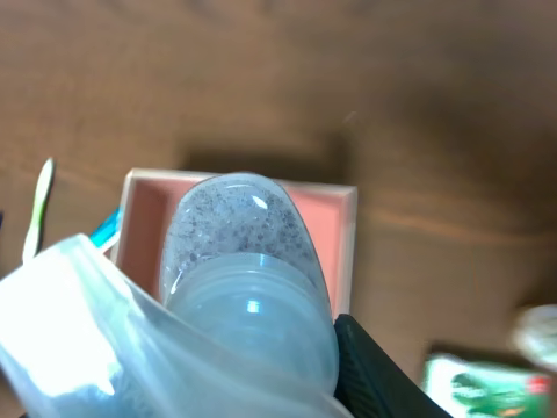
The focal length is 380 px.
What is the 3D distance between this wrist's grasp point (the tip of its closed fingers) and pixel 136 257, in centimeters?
27.0

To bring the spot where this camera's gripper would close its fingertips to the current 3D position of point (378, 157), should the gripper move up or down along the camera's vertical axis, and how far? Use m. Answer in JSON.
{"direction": "up", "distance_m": 0.088}

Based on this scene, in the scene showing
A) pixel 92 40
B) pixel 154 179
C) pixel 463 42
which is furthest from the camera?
pixel 92 40

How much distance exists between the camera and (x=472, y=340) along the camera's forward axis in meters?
0.363

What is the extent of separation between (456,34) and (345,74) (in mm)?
122

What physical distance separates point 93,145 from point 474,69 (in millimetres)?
425

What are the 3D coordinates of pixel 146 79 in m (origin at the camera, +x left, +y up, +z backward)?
(0.157, 0.154, -0.434)

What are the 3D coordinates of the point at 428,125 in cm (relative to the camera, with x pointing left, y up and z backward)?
(-15.2, 8.5, -40.0)

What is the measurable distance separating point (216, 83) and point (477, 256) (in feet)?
1.065

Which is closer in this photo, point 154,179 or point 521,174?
point 154,179

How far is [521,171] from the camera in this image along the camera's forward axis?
38.5 centimetres

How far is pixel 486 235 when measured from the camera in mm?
378

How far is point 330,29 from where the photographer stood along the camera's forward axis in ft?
1.397

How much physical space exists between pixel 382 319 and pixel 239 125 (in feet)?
0.813

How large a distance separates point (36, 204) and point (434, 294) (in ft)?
1.449

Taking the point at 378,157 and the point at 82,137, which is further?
the point at 82,137

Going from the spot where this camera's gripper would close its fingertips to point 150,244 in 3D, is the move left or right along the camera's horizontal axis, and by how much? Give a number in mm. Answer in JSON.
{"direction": "left", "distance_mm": 115}

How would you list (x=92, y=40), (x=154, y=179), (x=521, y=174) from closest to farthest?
1. (x=154, y=179)
2. (x=521, y=174)
3. (x=92, y=40)

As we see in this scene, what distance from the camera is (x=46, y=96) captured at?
0.441 m

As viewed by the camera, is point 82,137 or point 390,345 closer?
point 390,345

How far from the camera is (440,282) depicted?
37.3 cm

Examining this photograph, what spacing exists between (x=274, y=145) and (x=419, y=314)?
0.723 ft

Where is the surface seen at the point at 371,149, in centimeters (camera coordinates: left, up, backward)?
(-9.5, 6.2, -40.0)

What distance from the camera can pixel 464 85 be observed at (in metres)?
0.404

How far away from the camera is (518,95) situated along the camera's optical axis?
0.398m

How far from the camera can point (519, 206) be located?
380mm

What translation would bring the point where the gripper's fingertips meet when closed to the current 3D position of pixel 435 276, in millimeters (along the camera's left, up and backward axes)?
(-158, -30, -280)
